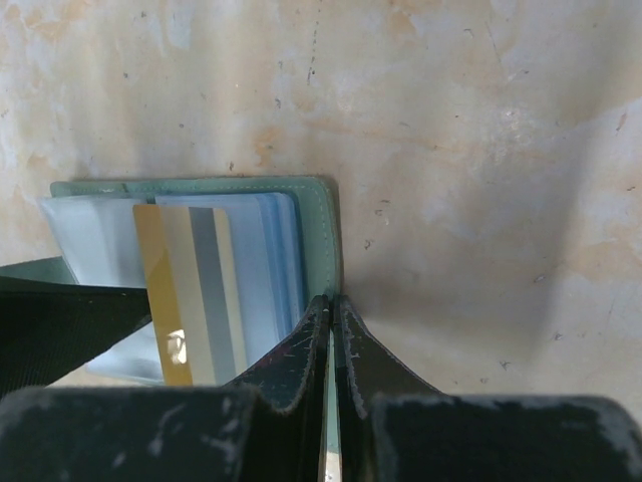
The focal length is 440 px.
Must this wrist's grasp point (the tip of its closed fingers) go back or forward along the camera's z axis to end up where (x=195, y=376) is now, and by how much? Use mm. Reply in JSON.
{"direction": "forward", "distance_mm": 35}

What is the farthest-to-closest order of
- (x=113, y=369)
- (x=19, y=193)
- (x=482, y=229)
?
(x=19, y=193), (x=113, y=369), (x=482, y=229)

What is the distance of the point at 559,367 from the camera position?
117 mm

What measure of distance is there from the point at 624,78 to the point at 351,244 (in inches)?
3.37

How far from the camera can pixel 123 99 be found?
18.6cm

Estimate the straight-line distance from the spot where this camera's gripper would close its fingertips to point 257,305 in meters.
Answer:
0.03

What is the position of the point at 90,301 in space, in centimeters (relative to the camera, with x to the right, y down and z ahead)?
(-9.4, 2.5, 18.1)

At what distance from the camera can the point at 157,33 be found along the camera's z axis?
167 mm

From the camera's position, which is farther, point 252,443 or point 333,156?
point 333,156

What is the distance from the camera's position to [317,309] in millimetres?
126

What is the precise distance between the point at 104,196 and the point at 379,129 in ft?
0.44

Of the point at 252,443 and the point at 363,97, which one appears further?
the point at 363,97

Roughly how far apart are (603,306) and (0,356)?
0.21 meters

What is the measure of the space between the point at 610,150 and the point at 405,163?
0.170ft

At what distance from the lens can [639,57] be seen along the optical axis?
0.300ft

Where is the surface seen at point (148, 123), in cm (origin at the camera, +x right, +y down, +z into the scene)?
(-7.0, -4.8, 18.1)

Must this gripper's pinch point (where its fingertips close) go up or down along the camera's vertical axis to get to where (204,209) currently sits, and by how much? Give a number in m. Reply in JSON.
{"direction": "up", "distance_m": 0.033}

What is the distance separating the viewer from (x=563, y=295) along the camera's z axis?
11.2 cm

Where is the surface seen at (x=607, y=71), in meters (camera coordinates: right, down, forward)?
(0.066, -0.039, 0.095)

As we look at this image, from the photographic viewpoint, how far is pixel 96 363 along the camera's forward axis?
0.24m

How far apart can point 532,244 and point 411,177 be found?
3.8 centimetres

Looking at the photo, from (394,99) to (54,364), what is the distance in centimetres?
16.9

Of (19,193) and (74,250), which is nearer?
(74,250)

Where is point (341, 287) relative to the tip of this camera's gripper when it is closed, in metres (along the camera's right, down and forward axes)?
(0.003, -0.005, 0.001)

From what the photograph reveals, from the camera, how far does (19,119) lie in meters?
0.23

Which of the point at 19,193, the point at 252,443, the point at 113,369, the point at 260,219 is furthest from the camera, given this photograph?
the point at 19,193

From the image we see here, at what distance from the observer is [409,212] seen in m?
0.13
